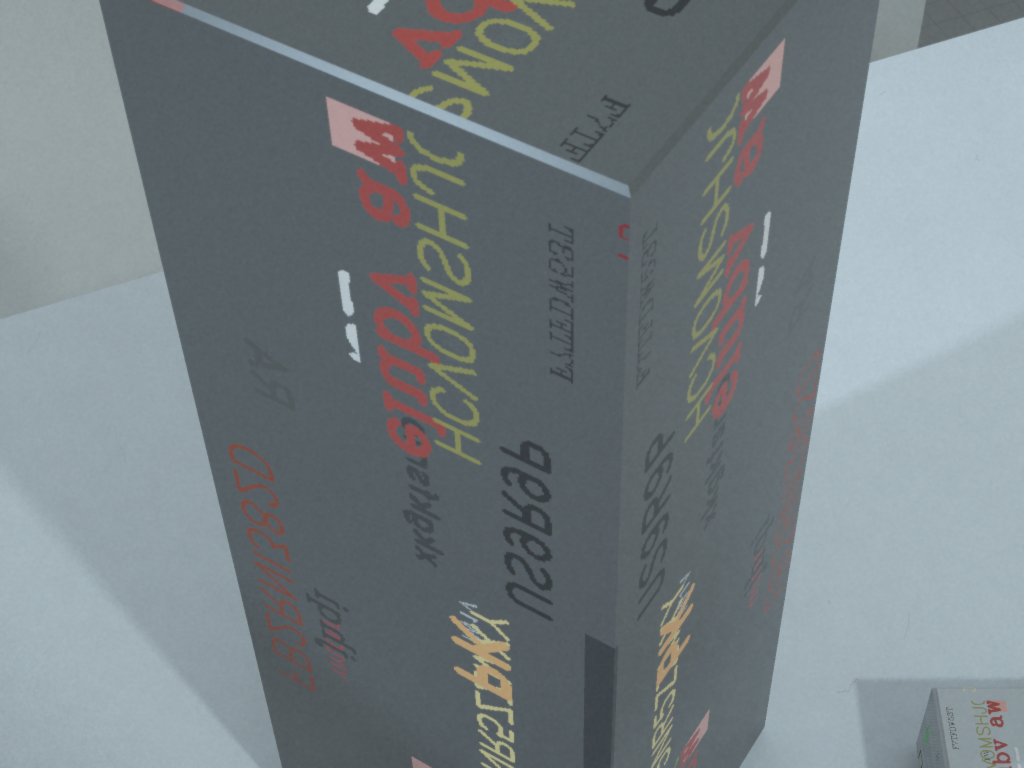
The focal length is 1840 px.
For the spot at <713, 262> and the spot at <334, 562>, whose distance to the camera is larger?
the spot at <334, 562>

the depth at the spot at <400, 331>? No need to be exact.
9 in

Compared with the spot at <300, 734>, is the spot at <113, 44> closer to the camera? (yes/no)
yes

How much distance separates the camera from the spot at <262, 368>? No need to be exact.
11 in

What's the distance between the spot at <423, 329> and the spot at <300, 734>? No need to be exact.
6 in

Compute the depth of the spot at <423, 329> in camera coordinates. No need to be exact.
9 in

